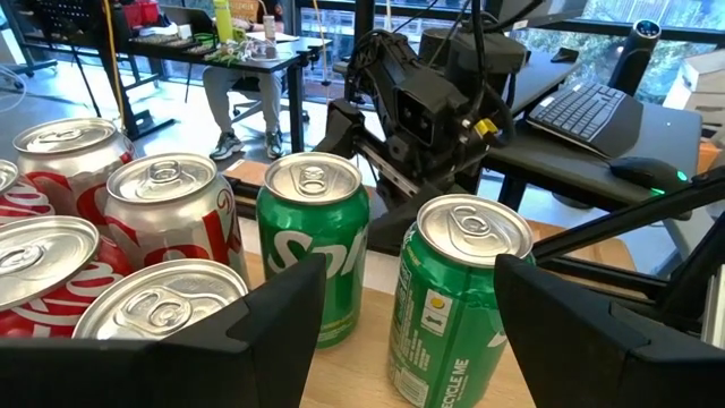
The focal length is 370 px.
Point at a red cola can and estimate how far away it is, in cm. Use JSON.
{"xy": [172, 221], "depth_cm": 18.5}
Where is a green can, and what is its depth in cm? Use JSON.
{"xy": [313, 202], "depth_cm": 19.2}
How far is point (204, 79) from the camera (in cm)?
230.8
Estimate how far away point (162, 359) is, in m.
0.044
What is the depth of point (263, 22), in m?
2.148
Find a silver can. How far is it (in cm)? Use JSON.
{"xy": [182, 289], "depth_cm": 13.3}
